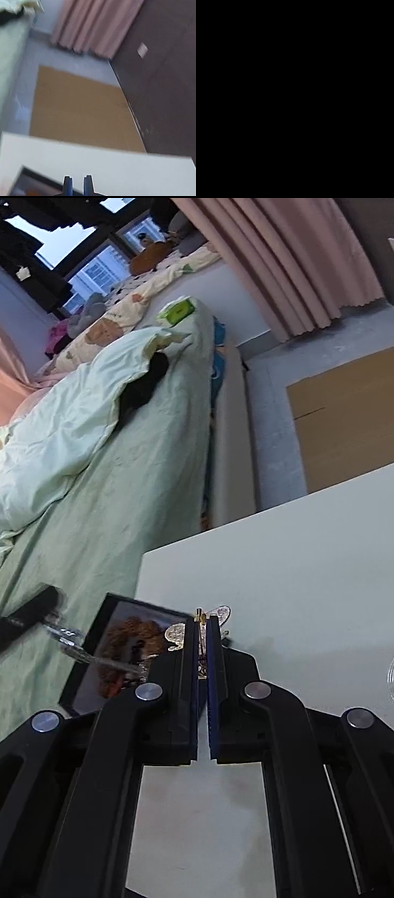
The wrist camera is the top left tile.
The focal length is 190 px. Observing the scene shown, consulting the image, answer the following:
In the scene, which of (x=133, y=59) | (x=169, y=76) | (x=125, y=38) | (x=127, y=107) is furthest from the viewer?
(x=125, y=38)

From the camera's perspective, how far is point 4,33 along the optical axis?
21.00 inches

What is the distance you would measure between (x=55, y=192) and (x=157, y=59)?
1.200m

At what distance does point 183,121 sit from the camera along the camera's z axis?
35.57 inches

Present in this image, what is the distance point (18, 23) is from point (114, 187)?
65.1cm

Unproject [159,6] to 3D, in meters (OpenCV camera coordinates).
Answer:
(0.496, -0.750, 1.305)

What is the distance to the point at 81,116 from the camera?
42.38 inches

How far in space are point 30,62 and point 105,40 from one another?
2.366 ft

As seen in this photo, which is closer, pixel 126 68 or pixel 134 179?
pixel 134 179

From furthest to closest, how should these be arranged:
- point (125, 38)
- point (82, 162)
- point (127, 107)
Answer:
1. point (125, 38)
2. point (127, 107)
3. point (82, 162)

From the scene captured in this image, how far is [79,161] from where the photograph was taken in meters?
0.280

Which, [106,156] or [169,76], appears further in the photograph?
[169,76]

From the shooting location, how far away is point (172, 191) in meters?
0.318

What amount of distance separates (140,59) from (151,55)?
13.5 cm

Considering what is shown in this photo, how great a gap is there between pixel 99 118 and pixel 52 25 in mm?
1004

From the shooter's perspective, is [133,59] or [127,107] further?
[133,59]

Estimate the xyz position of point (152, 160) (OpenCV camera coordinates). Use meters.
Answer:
(0.117, 0.126, 0.363)

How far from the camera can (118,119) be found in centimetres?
121.6

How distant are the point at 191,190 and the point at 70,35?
1487 millimetres

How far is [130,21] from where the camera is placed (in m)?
1.582

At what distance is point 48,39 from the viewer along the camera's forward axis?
1.643m

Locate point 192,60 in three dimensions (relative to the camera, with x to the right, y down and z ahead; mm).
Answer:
(531, -232, 938)

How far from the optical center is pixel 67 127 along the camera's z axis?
95.9 cm
